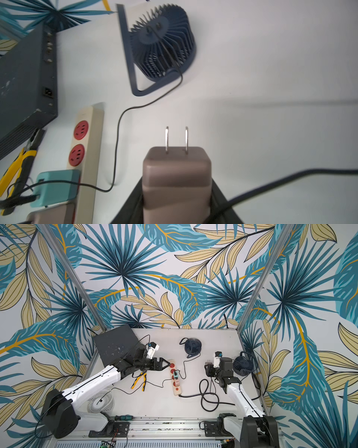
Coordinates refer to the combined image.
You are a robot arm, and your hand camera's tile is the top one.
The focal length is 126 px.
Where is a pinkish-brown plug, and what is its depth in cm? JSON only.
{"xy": [176, 174], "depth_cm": 7.0}
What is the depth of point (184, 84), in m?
0.24
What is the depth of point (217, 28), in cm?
26.4
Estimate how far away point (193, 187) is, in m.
0.07
